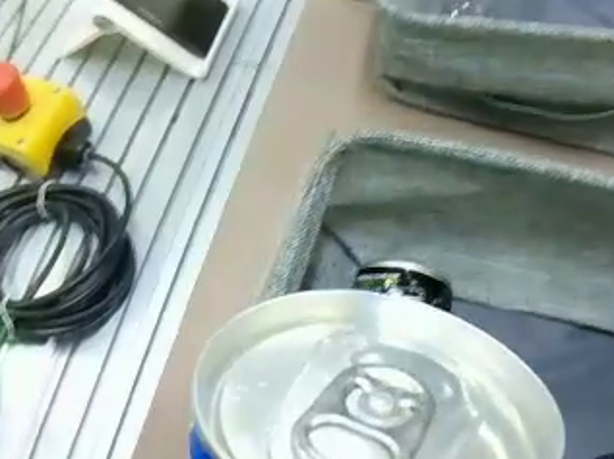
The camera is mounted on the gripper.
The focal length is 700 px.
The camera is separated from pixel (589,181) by 0.317 metres.
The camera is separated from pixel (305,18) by 0.497 metres.
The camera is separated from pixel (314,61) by 0.476 metres.
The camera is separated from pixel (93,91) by 0.650 metres.
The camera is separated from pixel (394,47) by 0.407 metres.
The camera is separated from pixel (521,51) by 0.371 metres.
